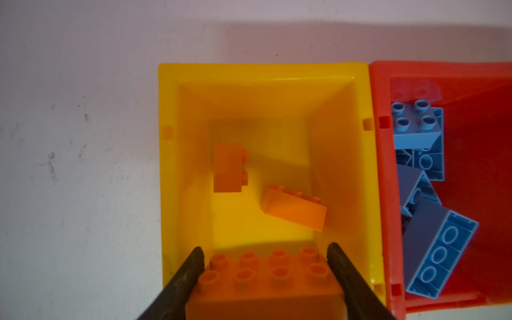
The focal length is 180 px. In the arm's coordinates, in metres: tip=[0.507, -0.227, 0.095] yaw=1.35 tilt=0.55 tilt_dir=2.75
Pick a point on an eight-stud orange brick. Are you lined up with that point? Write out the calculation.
Eight-stud orange brick: pixel (266, 279)
Where the gripper would land: (256, 261)
Error right in the image ≈ 0.002 m
Error up in the image ≈ -0.001 m
Image right, in the arm's axes = (cos(yaw), sin(yaw)) = (cos(1.35), sin(1.35)) = (0.219, 0.976)
Image up, in the arm's axes = (-sin(yaw), cos(yaw)) = (-0.976, 0.219)
Move = error right × image right + error up × image up = 0.002 × (0.219, 0.976) + (-0.001) × (-0.976, 0.219) = (0.001, 0.002) m
Goal = tip + move = (0.507, -0.227) + (0.001, 0.002) = (0.508, -0.225) m
Distance to move = √(0.001² + 0.002²) = 0.002 m
Lined up (within 0.02 m)? 0.002 < 0.02, so yes
